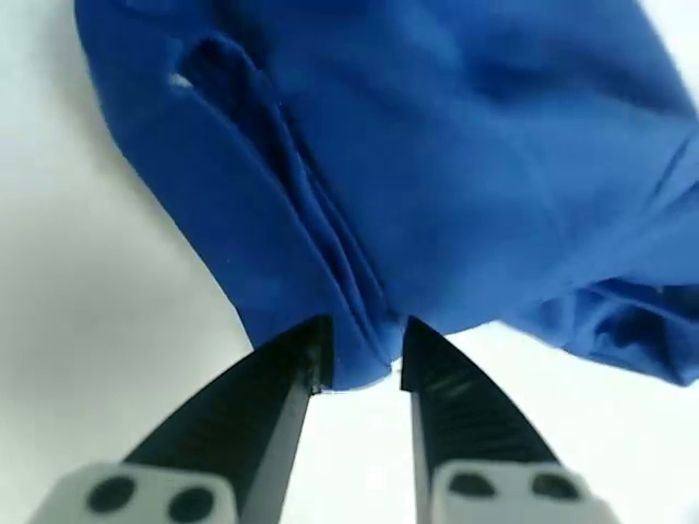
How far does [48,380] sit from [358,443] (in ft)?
0.340

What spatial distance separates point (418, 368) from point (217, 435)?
4.6 cm

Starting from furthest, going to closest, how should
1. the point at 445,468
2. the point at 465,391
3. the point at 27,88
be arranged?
the point at 27,88 > the point at 465,391 > the point at 445,468

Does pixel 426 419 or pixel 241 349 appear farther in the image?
pixel 241 349

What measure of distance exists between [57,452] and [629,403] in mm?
195

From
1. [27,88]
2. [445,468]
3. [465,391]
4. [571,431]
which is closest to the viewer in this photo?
[445,468]

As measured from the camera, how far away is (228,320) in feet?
0.525

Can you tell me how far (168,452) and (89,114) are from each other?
110 mm

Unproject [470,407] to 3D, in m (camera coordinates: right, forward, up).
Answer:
(0.022, 0.097, -0.029)

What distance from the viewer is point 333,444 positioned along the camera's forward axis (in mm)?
169

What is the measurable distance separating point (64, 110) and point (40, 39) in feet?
0.068

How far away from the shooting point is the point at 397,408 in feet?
0.552

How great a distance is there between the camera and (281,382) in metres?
0.106

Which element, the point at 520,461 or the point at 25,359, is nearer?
the point at 520,461

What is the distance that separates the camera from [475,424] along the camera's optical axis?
9.2 centimetres

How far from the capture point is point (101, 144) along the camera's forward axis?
14.9 cm

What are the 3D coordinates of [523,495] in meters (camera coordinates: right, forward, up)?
(0.024, 0.074, -0.035)

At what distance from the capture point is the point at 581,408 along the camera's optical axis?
0.171 m

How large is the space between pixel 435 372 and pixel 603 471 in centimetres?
10.6

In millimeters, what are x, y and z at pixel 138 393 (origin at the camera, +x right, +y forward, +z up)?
(-73, 162, -43)

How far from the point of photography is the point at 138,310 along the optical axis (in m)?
0.157

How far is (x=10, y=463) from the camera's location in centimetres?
16.4
